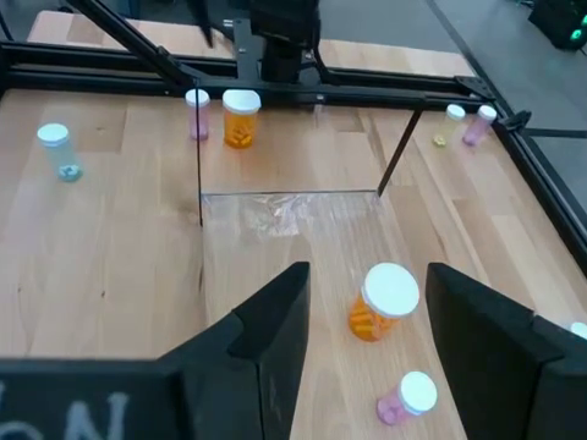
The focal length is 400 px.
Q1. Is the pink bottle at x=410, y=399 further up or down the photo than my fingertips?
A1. In the photo, the pink bottle at x=410, y=399 appears further down.

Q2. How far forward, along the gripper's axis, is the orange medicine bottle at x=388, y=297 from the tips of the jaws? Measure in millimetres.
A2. Close to 169 millimetres.

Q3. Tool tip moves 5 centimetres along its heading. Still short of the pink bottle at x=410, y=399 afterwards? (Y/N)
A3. Y.

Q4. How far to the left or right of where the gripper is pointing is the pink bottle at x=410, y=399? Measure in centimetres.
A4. My estimate is 4.4 centimetres to the right.

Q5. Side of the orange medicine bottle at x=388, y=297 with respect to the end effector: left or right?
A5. Right!

